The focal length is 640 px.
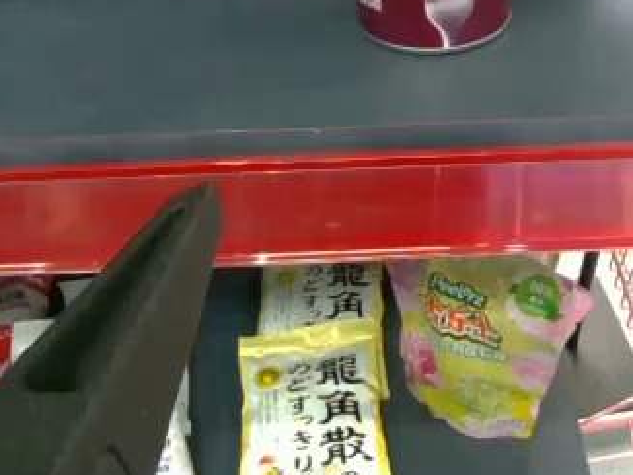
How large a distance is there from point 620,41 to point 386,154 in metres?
0.12

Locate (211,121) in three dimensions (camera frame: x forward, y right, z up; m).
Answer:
(0.237, -0.036, 0.042)

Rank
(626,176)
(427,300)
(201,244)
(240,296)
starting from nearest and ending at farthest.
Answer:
(201,244), (626,176), (427,300), (240,296)

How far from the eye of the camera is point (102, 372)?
0.09 metres

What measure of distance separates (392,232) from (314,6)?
5.06 inches

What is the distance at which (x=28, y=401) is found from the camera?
0.263 ft

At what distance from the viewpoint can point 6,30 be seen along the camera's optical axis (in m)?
0.31

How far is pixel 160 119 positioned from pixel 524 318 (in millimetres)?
310

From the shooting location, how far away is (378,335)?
0.63 m

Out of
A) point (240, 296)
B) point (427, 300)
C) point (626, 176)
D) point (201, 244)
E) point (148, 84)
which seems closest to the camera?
point (201, 244)

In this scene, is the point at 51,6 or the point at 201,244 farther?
the point at 51,6

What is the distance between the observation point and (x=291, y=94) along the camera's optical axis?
0.24 meters

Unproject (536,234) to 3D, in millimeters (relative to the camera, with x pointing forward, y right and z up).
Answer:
(221, 79, 1)

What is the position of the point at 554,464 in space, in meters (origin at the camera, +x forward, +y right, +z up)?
(0.532, 0.205, -0.196)

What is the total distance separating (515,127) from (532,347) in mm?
281

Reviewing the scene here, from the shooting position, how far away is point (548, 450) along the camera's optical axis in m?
0.54

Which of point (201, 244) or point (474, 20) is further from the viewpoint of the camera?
point (474, 20)

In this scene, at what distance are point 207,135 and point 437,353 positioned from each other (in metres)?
0.35

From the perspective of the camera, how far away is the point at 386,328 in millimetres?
643

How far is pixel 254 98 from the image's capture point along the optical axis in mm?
245

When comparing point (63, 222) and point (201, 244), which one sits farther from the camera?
point (63, 222)

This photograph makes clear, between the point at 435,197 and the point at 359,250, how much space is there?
1.31 inches

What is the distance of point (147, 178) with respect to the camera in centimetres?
23.0
